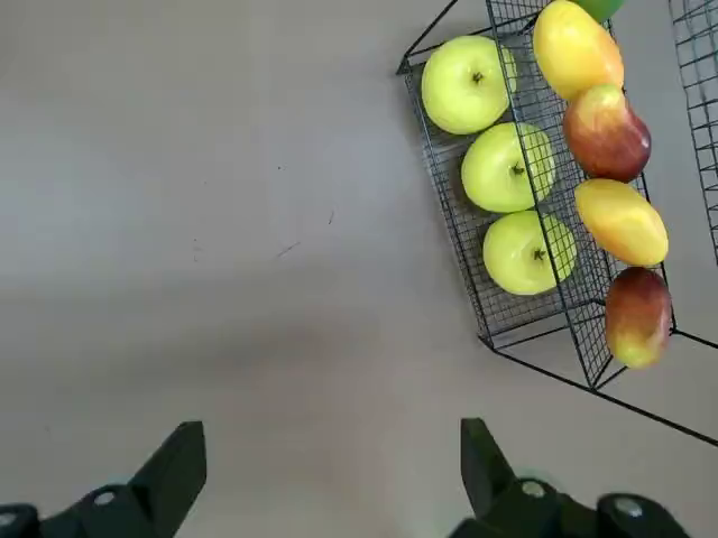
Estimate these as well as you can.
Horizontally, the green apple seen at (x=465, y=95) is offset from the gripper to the right.
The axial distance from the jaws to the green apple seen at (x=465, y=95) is 36.0 centimeters.
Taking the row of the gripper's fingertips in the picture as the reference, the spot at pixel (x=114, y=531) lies below it.
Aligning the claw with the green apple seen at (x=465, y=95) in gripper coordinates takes 12.5 centimeters right and 21.2 centimeters up.
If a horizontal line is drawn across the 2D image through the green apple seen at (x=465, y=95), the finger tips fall below it.
